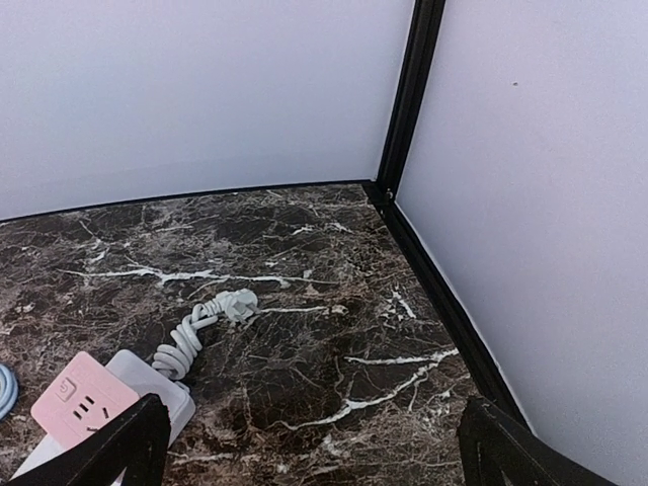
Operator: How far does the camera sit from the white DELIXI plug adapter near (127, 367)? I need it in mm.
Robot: 241
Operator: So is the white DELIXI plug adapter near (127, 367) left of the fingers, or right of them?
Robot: left
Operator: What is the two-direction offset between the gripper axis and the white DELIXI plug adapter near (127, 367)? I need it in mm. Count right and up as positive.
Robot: -152, -106
